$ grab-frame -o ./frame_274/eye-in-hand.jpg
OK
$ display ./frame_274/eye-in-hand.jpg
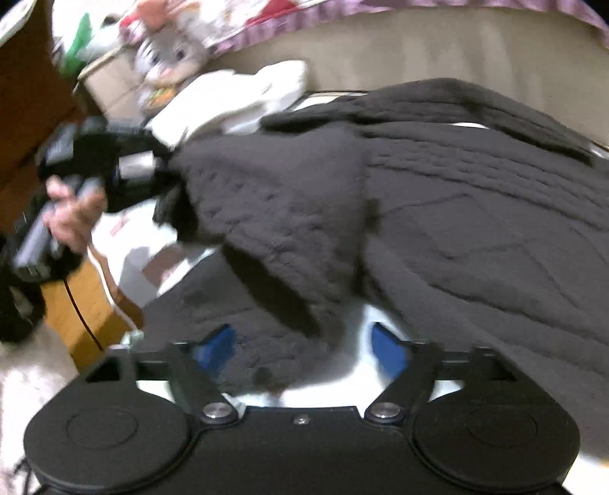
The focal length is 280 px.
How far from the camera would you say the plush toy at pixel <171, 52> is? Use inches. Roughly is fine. 21 inches
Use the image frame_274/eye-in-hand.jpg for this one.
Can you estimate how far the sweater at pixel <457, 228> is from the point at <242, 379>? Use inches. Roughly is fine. 8 inches
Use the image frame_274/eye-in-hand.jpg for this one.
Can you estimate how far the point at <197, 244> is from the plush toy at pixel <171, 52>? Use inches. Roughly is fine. 23 inches
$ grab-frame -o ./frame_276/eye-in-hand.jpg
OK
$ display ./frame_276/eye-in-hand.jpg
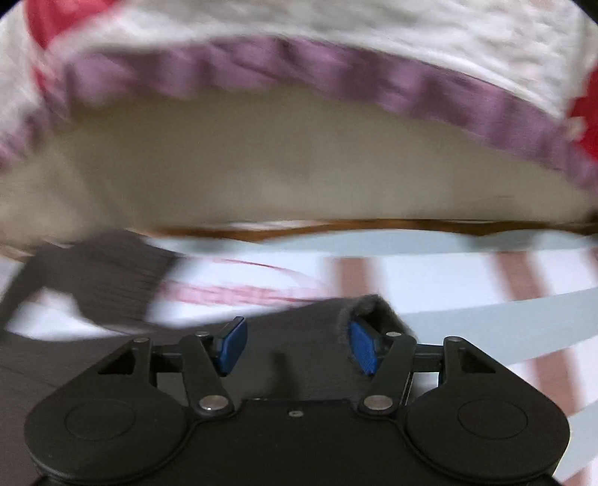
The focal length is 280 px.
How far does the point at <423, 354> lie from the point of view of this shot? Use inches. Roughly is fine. 3 inches
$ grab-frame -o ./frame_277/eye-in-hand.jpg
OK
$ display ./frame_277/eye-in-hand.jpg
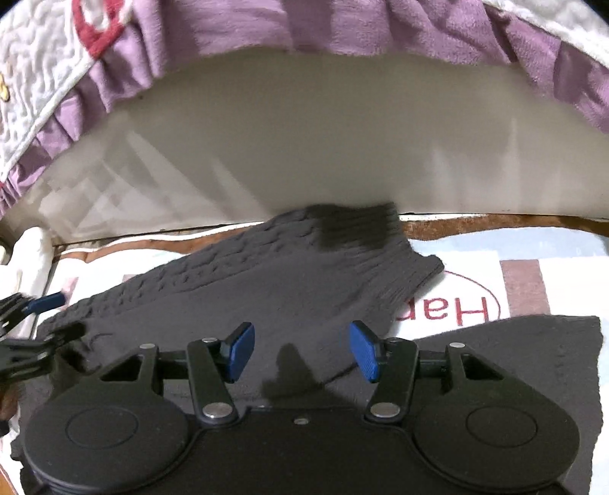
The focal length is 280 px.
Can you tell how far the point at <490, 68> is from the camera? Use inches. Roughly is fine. 5 inches
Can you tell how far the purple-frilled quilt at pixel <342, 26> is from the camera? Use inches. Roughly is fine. 5 inches
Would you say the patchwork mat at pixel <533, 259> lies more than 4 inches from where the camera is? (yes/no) Yes
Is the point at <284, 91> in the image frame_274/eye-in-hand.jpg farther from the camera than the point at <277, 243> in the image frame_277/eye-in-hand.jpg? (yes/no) Yes
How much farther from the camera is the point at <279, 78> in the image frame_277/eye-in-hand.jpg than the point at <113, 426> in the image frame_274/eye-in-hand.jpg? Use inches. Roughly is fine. 5 inches
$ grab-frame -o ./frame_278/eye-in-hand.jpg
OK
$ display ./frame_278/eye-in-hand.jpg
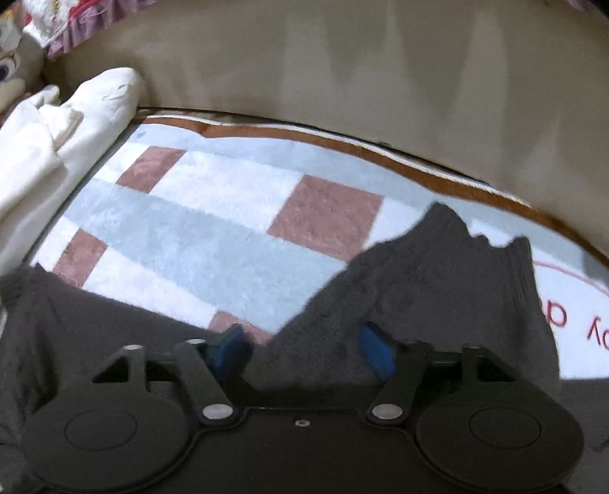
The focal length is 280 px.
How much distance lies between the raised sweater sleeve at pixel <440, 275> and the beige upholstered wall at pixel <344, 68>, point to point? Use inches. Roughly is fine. 7 inches
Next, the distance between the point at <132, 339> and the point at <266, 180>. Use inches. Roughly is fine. 6 inches
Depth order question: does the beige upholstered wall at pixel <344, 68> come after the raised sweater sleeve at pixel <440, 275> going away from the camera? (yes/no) Yes
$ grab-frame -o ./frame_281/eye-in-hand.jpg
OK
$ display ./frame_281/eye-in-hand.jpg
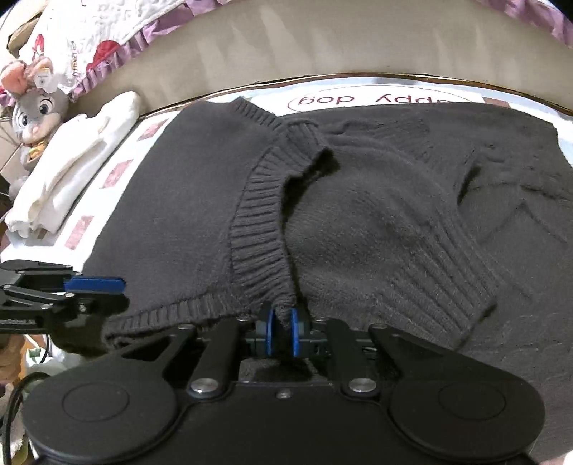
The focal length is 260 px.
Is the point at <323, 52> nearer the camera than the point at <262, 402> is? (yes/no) No
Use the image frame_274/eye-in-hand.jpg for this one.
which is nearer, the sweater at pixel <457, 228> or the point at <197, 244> The sweater at pixel <457, 228>
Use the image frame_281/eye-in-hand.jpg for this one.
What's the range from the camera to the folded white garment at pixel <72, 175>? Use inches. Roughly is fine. 16 inches
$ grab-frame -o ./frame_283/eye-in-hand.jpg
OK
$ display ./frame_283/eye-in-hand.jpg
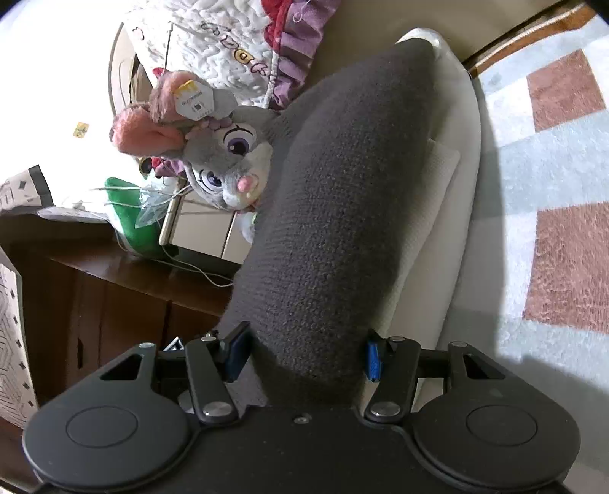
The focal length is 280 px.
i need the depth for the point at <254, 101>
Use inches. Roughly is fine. 19 inches
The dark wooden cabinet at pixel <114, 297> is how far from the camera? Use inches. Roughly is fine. 17 inches
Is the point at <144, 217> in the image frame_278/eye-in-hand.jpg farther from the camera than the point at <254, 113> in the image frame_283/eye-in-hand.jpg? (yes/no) No
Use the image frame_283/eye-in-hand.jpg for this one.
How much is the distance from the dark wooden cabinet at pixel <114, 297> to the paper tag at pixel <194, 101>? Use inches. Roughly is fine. 14 inches
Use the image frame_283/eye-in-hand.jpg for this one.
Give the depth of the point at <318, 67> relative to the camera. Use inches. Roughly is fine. 13 inches
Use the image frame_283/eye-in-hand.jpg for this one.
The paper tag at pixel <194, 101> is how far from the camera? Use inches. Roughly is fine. 13 inches
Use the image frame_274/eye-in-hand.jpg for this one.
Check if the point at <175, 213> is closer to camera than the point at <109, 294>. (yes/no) Yes
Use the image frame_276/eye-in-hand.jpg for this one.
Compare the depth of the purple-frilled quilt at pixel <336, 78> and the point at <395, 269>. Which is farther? The point at <395, 269>
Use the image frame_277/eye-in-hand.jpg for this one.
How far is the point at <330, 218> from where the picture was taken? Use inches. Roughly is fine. 10 inches
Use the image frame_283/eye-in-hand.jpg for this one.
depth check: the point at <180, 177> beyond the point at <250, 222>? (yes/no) Yes
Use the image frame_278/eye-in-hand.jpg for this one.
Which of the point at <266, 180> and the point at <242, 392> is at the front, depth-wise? The point at <242, 392>
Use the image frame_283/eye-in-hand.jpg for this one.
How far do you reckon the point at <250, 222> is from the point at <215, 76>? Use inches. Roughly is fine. 11 inches
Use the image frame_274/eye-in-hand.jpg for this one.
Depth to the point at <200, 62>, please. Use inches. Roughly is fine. 23 inches
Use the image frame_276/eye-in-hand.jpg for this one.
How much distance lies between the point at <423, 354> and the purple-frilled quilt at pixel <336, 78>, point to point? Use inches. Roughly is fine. 7 inches
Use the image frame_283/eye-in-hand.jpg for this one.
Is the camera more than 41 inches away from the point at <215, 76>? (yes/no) No
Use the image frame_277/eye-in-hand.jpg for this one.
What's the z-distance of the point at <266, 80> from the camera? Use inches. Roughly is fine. 7 inches
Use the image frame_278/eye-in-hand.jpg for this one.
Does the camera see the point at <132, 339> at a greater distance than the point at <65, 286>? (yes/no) No
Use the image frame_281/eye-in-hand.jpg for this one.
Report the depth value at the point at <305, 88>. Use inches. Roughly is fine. 14 inches
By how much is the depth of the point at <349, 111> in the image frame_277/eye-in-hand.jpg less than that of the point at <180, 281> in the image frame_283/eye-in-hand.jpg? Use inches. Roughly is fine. 16 inches
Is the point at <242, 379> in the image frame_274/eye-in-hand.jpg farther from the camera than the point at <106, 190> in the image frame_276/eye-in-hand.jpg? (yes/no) No
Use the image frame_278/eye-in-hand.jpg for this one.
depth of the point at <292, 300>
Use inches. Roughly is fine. 7 inches
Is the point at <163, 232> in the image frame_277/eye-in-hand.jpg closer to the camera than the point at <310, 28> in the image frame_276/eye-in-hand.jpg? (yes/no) No
